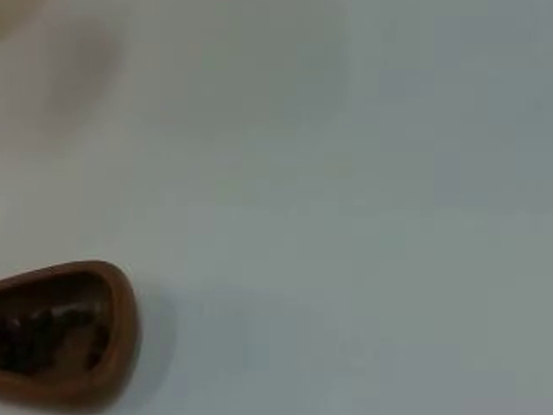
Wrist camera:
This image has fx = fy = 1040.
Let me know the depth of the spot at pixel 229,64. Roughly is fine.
~61 cm.
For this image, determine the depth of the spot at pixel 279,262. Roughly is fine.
~50 cm.
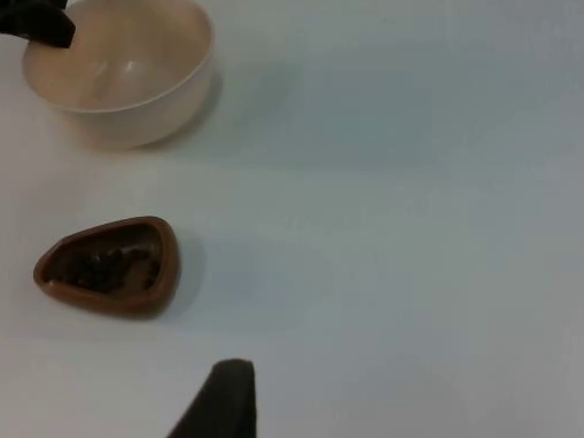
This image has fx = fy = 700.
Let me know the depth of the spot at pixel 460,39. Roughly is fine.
~63 cm.
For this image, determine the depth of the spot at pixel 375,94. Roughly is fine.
~59 cm.
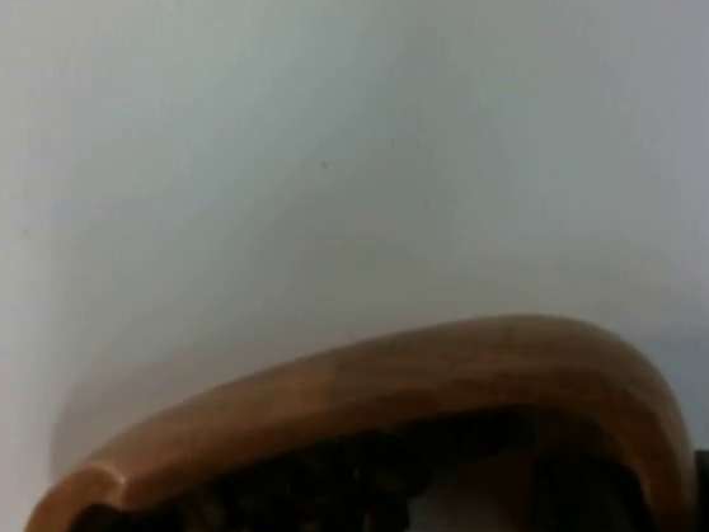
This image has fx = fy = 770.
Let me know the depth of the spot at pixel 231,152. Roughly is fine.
~12 cm.
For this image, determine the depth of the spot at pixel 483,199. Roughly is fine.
~12 cm.
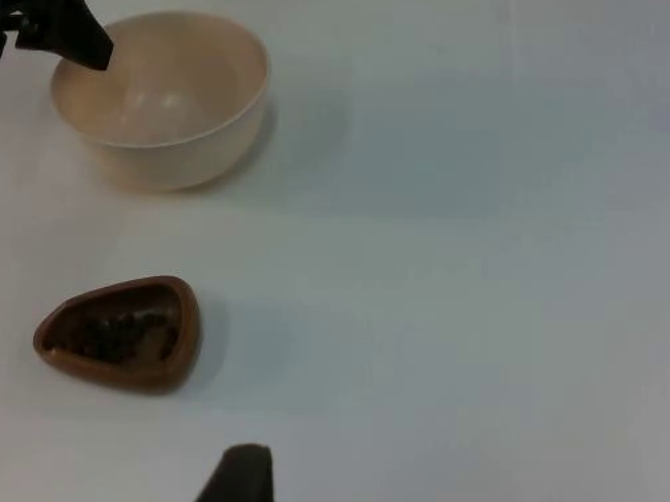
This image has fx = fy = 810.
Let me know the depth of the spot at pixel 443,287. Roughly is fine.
~50 cm.
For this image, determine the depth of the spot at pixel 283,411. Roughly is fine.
~44 cm.
